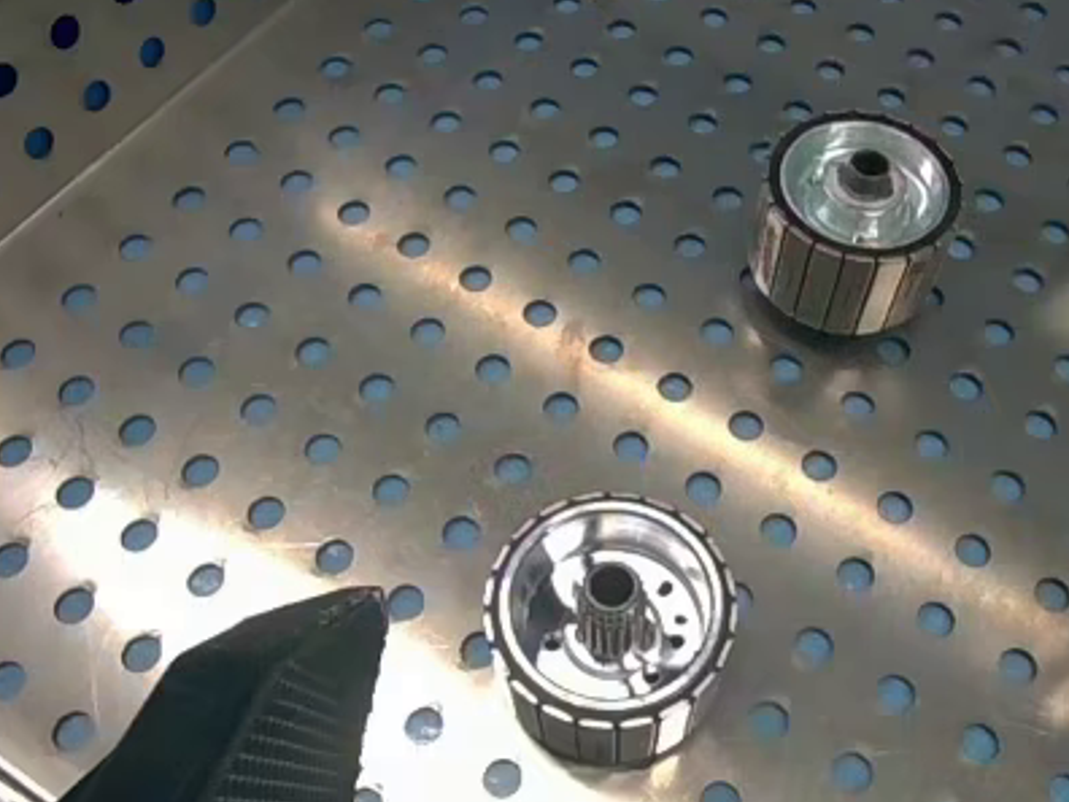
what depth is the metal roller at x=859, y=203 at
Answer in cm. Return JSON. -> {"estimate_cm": 20.1}
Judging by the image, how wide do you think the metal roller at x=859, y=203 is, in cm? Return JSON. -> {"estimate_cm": 3.4}
